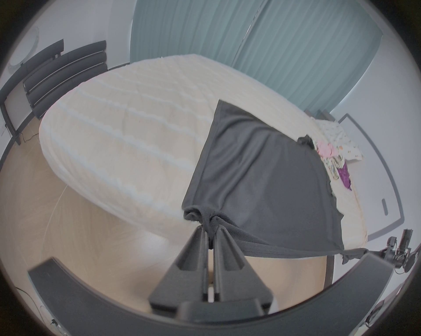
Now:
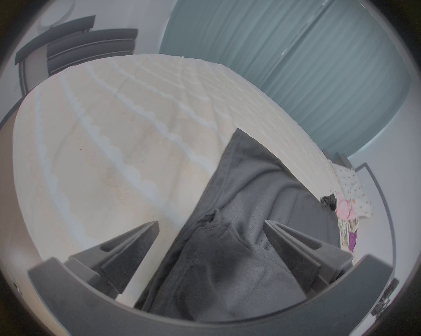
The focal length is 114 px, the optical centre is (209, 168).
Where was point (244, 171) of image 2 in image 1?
[229, 120]
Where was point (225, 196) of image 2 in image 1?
[221, 130]
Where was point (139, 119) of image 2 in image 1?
[164, 104]
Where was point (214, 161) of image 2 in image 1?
[211, 117]
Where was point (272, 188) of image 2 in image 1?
[249, 128]
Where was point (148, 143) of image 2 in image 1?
[176, 113]
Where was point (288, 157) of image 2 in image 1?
[261, 113]
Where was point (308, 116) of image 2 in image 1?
[283, 82]
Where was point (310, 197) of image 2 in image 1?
[283, 137]
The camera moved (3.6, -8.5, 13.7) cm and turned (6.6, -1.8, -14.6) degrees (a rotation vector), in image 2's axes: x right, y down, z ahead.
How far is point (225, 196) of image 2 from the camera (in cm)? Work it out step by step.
Same point in image 1: (221, 130)
Lens distortion: small
Without the rotation = (221, 130) rotated by (-6.6, 1.8, 14.6) degrees = (232, 148)
Disparity in y = 148 - 196 = -48 px
Pixels from centre = 148 - 168 = -20 px
Depth = (focal length * move down - pixels from centre * move ahead) / disparity = (114 * (-8.5) - (-20) * 13.7) / (-48) = (-969 - (-274)) / (-48) = -695 / (-48) = 14.5 cm
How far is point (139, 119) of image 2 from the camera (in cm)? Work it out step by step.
Same point in image 1: (164, 104)
Lens distortion: too large to triangulate
Estimated depth: about 14.3 cm
